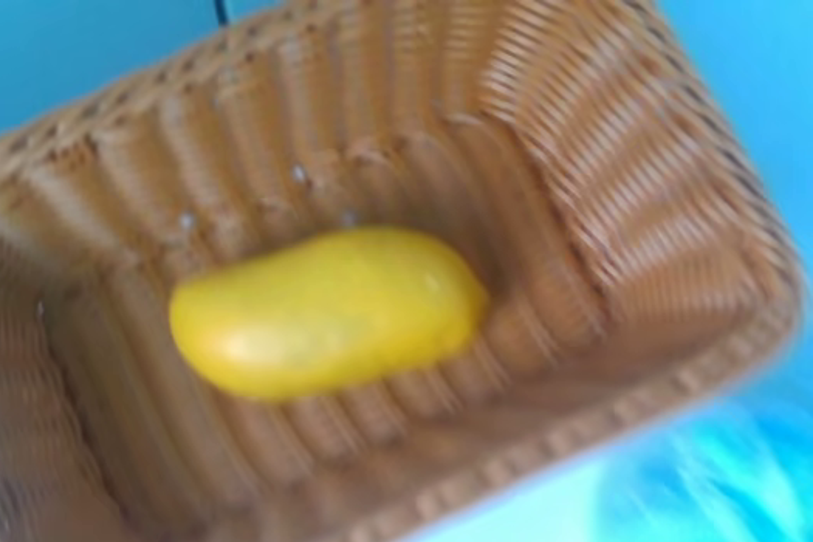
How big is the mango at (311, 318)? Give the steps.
Real size ≈ 12.6 cm
Edge pixels: (184, 354), (473, 274)
Size in pixels = √((473 - 184)² + (354 - 274)²) = 300 px
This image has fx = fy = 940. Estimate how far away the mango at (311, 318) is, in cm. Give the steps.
Distance = focal length × real size / size in pixels = 940 × 12.6 / 300 = 39.5 cm
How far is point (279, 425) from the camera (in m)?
0.415
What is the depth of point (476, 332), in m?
0.422
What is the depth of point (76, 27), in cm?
46.5
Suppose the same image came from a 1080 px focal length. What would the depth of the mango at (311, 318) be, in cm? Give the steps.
Distance = focal length × real size / size in pixels = 1080 × 12.6 / 300 = 45.4 cm
